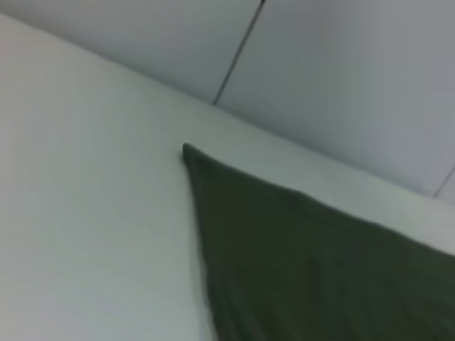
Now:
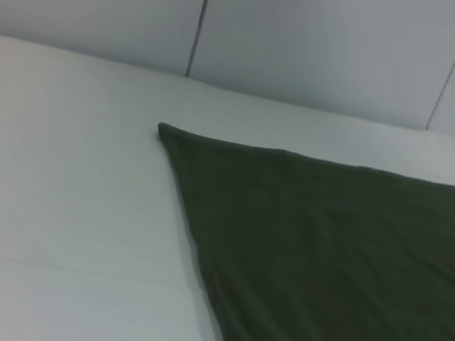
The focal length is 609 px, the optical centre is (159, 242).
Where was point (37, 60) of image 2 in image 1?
[75, 62]
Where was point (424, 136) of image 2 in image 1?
[433, 205]
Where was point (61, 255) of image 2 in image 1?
[77, 249]
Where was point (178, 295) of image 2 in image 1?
[185, 309]
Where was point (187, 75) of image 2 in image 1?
[215, 104]
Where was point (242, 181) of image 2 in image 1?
[256, 213]
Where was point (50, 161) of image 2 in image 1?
[76, 160]
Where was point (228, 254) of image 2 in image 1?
[236, 279]
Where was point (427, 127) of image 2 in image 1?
[435, 196]
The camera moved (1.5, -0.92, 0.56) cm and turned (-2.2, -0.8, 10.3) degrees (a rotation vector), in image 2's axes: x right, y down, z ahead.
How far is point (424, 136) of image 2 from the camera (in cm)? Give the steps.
In image 1: (433, 205)
Lens distortion: small
With the camera's turn undone = (433, 205) rotated by (2.2, 0.8, -10.3) degrees = (431, 132)
Parallax in x = 431 - 424 = 7 px, too small to triangulate
Estimated depth ≈ 91.9 cm
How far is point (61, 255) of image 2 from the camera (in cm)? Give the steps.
In image 1: (77, 249)
Lens distortion: small
With the camera's turn undone = (77, 249) rotated by (2.2, 0.8, -10.3) degrees = (86, 240)
Parallax in x = 86 - 61 = 25 px
Pixels from centre = 86 - 159 = -73 px
Depth = (focal length × move right - pixels from centre × move ahead) / parallax = (609 × 1.5 - (-73) × 0.56) / 25 = (913.5 - (-40.88)) / 25 = 954.38 / 25 = 38.2 cm
